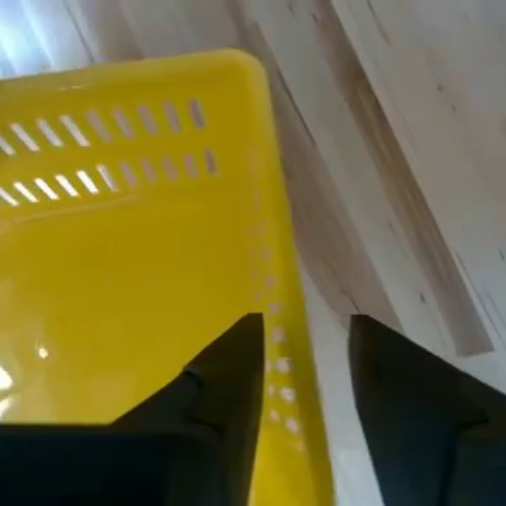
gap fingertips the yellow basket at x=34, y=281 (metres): 0.114
